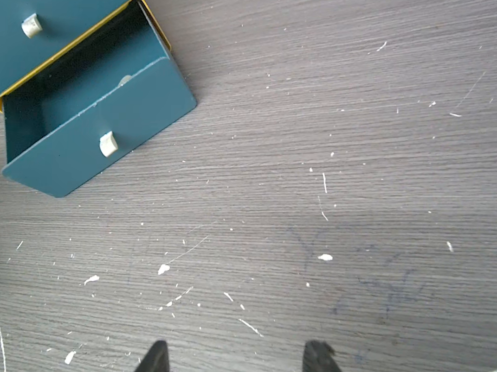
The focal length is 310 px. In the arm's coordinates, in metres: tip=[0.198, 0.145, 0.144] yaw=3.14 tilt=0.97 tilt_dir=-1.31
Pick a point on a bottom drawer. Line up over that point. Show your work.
Bottom drawer: at (116, 97)
Going straight down, the gripper lands at: (319, 349)
Offset right in the image ≈ -0.152 m
Offset up in the image ≈ 0.189 m
Image right, in the arm's axes = (cos(yaw), sin(yaw)) = (cos(3.14), sin(3.14)) = (-1.000, 0.002)
Image up, in the arm's axes = (-sin(yaw), cos(yaw)) = (-0.002, -1.000)
Move = offset right × image right + offset up × image up = -0.152 × (-1.000, 0.002) + 0.189 × (-0.002, -1.000) = (0.152, -0.189) m
Goal = tip + move = (0.198, 0.145) + (0.152, -0.189) = (0.350, -0.044) m
Distance to move = √(0.152² + (-0.189)²) = 0.243 m
Lined up already (within 0.02 m)? 0.243 ≥ 0.02, so no
